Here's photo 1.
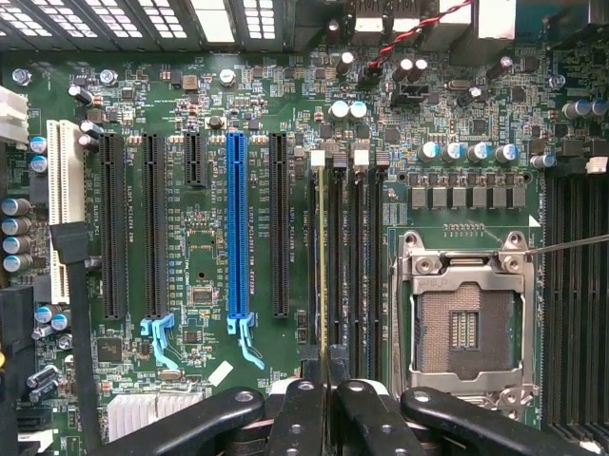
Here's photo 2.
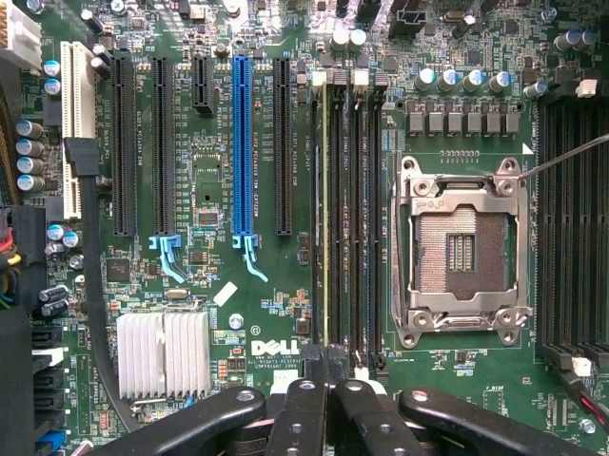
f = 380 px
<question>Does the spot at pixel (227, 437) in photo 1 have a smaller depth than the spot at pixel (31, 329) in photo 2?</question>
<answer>Yes</answer>
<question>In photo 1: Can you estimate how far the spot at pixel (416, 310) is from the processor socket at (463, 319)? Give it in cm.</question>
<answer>2.6 cm</answer>
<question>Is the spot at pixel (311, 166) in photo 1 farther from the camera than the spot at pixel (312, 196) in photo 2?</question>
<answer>No</answer>
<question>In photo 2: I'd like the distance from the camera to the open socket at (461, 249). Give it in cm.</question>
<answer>20.2 cm</answer>
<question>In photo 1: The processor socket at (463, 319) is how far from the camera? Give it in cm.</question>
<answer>19.4 cm</answer>
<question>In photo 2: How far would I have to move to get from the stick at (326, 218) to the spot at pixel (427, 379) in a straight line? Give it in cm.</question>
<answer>10.5 cm</answer>
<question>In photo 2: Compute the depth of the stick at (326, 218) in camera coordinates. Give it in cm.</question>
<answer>19.7 cm</answer>
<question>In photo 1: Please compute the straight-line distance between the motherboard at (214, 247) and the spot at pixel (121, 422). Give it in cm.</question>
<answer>9.5 cm</answer>
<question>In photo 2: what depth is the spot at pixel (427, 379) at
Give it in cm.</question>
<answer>20.4 cm</answer>
